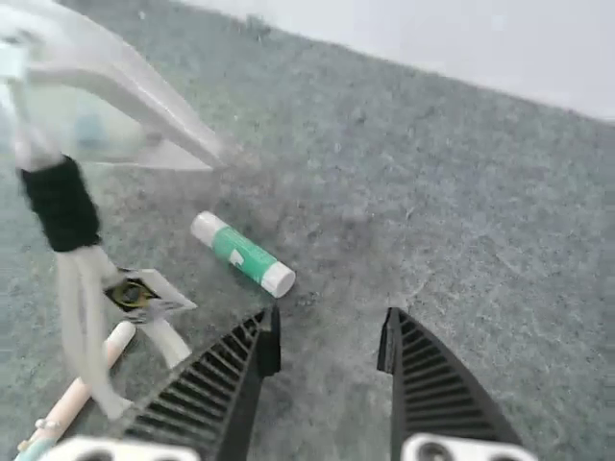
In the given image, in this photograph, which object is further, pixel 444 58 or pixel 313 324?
pixel 444 58

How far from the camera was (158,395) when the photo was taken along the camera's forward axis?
0.09 meters

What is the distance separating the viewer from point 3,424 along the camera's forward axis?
25.6 centimetres

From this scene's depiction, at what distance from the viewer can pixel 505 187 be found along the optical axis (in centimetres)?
32.7

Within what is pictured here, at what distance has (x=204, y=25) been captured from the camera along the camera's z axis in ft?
1.62

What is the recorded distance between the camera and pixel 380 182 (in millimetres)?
339

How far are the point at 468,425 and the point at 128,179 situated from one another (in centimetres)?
34.7

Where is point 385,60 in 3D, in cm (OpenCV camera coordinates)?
(6.9, -17.1, 43.4)

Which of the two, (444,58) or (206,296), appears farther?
(444,58)

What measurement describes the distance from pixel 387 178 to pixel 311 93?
4.95 inches

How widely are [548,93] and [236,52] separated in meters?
0.31

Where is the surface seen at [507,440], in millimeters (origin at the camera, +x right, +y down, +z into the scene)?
(35, 38, 79)

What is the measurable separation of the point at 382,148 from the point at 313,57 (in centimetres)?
15.1

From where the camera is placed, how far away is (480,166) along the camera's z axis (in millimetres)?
340

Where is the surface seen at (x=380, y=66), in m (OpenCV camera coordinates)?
(0.063, -0.161, 0.426)

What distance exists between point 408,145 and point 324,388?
8.16 inches

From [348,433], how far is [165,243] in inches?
7.39

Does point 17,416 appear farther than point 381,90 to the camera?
No

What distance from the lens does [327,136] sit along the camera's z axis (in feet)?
1.22

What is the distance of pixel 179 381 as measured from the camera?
95 mm

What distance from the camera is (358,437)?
234 mm
